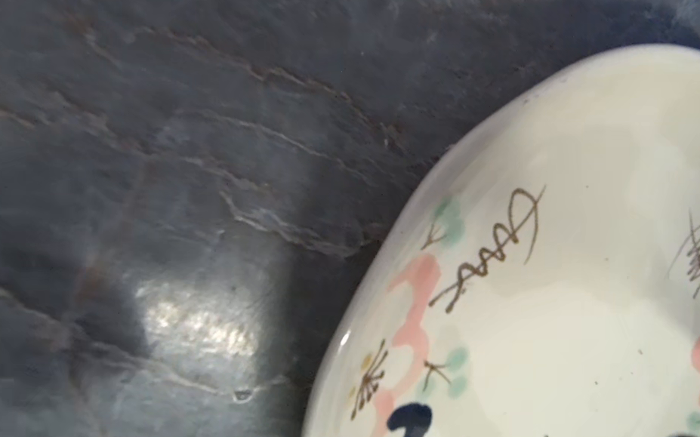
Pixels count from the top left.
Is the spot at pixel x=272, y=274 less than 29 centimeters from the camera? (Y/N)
Y
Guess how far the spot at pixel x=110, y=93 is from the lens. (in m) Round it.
0.10 meters from the camera.
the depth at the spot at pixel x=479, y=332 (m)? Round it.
Around 0.15 meters.
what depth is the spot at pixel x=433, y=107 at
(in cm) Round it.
13 centimeters, roughly.
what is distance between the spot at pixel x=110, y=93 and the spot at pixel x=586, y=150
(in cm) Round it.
Approximately 12 centimeters.
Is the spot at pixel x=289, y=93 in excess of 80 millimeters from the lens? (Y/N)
Y
